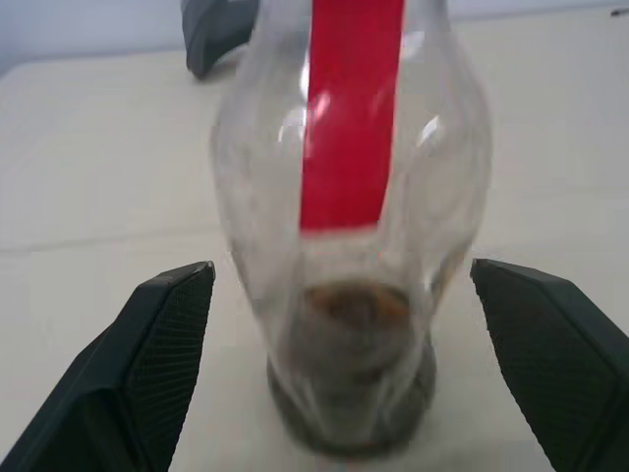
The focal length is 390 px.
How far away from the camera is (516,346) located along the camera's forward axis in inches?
3.21

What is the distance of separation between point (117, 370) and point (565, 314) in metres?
0.075

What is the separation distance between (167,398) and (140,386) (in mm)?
11

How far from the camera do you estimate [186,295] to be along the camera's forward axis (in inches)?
3.21

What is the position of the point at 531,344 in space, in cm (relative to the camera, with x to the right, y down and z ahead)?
(4.3, 2.1, 7.6)

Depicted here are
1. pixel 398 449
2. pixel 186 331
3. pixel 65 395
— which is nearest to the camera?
pixel 65 395

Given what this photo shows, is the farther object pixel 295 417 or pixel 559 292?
pixel 295 417

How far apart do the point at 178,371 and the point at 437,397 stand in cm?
10.0

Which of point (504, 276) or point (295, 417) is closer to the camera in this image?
point (504, 276)

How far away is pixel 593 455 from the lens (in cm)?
6.2

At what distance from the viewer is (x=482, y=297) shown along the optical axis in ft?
0.321

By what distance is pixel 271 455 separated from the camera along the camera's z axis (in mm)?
130

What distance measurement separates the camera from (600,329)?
0.064 m

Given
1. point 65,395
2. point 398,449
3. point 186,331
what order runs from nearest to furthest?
point 65,395, point 186,331, point 398,449

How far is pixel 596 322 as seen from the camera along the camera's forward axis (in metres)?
0.066

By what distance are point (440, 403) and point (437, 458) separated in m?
0.018

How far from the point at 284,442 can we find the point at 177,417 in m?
0.072

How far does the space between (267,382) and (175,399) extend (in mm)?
74

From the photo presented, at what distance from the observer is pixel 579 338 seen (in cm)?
6.4

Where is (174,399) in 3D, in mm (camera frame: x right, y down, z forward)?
(-27, 31, 73)

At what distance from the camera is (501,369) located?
88 millimetres

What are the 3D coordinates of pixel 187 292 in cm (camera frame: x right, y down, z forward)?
(-2.7, 1.2, 8.2)
